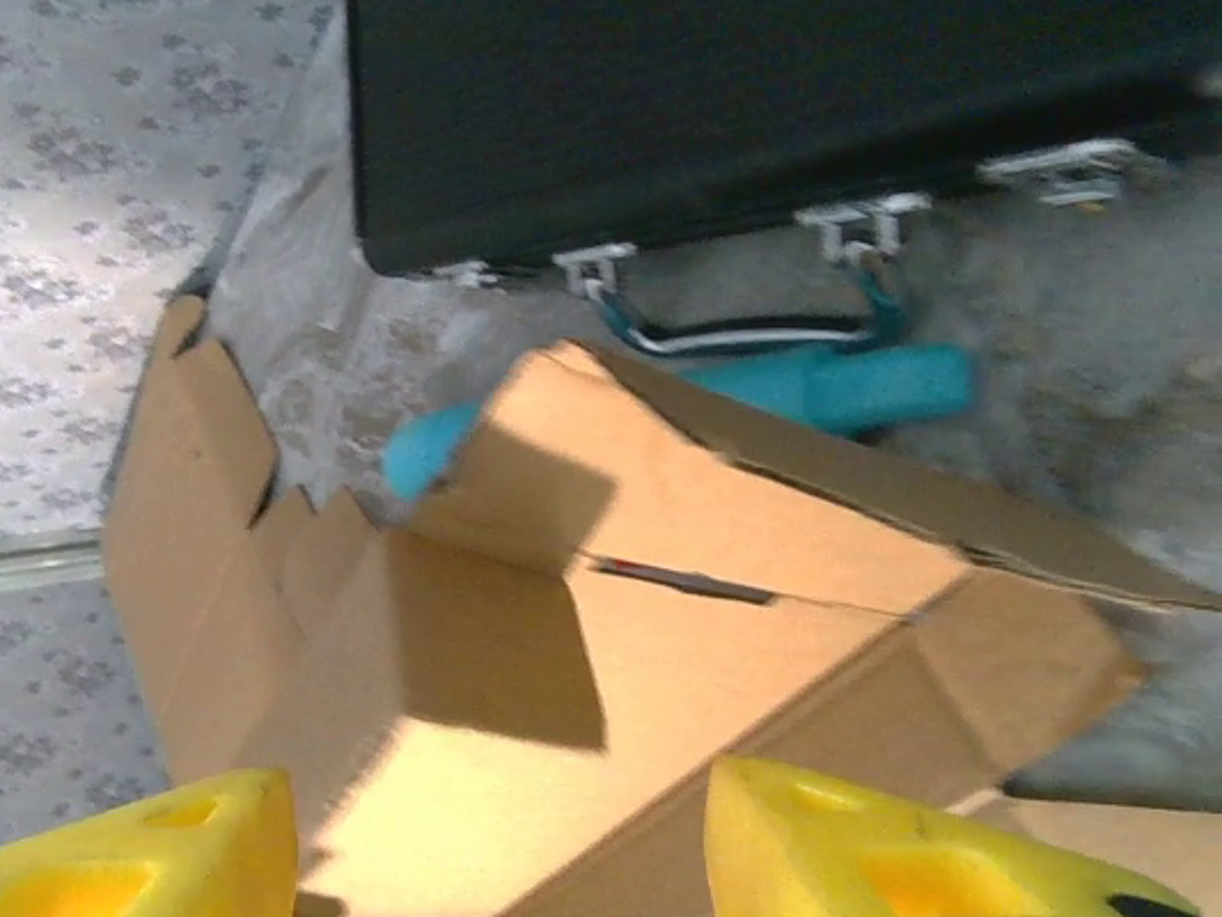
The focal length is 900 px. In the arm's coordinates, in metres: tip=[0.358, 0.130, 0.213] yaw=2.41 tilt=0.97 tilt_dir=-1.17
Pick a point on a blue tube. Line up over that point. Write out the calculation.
Blue tube: at (842, 395)
Going straight down, the gripper lands at: (1111, 580)
Error right in the image ≈ -0.064 m
Error up in the image ≈ 0.041 m
Image right, in the arm's axes = (cos(yaw), sin(yaw)) = (cos(2.41), sin(2.41)) = (-0.744, 0.668)
Image up, in the arm's axes = (-sin(yaw), cos(yaw)) = (-0.668, -0.744)
Move = error right · image right + error up · image up = -0.064 · (-0.744, 0.668) + 0.041 · (-0.668, -0.744) = (0.020, -0.073) m
Goal = tip + move = (0.358, 0.130) + (0.020, -0.073) = (0.378, 0.057) m
Length of the move = √(0.020² + (-0.073)²) = 0.076 m
Lined up to begin with (within 0.02 m)? 0.076 ≥ 0.02, so no
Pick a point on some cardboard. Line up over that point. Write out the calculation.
Cardboard: at (475, 700)
Going straight down, the gripper lands at: (1111, 580)
Error right in the image ≈ -0.067 m
Error up in the image ≈ -0.017 m
Image right, in the arm's axes = (cos(yaw), sin(yaw)) = (cos(2.41), sin(2.41)) = (-0.744, 0.668)
Image up, in the arm's axes = (-sin(yaw), cos(yaw)) = (-0.668, -0.744)
Move = error right · image right + error up · image up = -0.067 · (-0.744, 0.668) + (-0.017) · (-0.668, -0.744) = (0.061, -0.032) m
Goal = tip + move = (0.358, 0.130) + (0.061, -0.032) = (0.419, 0.098) m
Length of the move = √(0.061² + (-0.032)²) = 0.069 m
Lined up to begin with (within 0.02 m)? 0.069 ≥ 0.02, so no
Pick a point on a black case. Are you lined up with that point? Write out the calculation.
Black case: at (588, 81)
Going straight down, the gripper lands at: (1111, 580)
Error right in the image ≈ -0.116 m
Error up in the image ≈ 0.129 m
Image right, in the arm's axes = (cos(yaw), sin(yaw)) = (cos(2.41), sin(2.41)) = (-0.744, 0.668)
Image up, in the arm's axes = (-sin(yaw), cos(yaw)) = (-0.668, -0.744)
Move = error right · image right + error up · image up = -0.116 · (-0.744, 0.668) + 0.129 · (-0.668, -0.744) = (0.000, -0.173) m
Goal = tip + move = (0.358, 0.130) + (0.000, -0.173) = (0.358, -0.043) m
Length of the move = √(0.000² + (-0.173)²) = 0.173 m
Lined up (within 0.02 m)? 0.173 ≥ 0.02, so no
